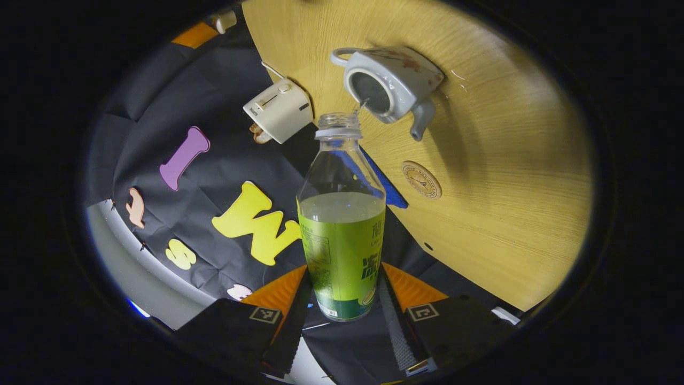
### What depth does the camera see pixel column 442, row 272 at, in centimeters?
Around 73.3 cm.

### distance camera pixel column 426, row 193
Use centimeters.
About 33.2 cm.

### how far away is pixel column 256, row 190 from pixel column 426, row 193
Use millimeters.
Close to 576 mm.

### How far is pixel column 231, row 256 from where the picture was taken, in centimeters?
Somewhere near 65.0 cm.

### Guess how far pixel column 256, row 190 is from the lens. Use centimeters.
Its depth is about 59.9 cm.

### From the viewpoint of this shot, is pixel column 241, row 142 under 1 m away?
yes

